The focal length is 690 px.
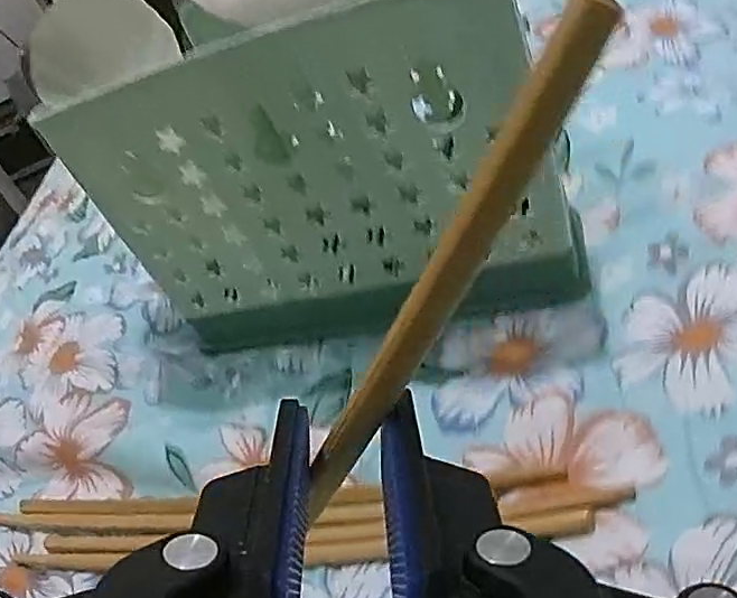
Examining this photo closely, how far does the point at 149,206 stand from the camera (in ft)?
0.858

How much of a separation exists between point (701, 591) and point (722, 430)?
0.158 metres

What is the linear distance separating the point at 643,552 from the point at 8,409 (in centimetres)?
30.0

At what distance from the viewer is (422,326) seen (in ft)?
0.331

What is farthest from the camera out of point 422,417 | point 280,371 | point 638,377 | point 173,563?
point 280,371

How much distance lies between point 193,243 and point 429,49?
0.431 feet

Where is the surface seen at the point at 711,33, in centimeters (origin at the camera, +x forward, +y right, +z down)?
(32.9, 19.3, -14.4)

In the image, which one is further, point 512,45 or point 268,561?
point 512,45

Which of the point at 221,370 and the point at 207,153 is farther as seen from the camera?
the point at 221,370

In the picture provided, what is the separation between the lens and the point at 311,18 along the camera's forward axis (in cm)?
19.3

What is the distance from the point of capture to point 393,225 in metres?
0.255

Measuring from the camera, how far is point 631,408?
0.221 meters

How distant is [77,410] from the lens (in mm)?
307

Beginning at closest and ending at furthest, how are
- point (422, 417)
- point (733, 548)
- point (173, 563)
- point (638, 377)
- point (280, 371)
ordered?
point (173, 563) < point (733, 548) < point (638, 377) < point (422, 417) < point (280, 371)

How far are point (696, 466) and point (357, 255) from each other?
5.86 inches

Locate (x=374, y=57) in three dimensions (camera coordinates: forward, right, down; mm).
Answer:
(202, 2, -74)

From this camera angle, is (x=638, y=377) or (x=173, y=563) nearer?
(x=173, y=563)

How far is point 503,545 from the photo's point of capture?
7.6 cm

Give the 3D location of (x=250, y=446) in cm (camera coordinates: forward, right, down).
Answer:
(26.0, -4.5, 5.7)

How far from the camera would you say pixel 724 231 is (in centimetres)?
24.8

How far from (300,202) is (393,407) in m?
0.154

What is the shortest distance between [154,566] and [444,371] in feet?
0.646

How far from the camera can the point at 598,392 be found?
0.231m
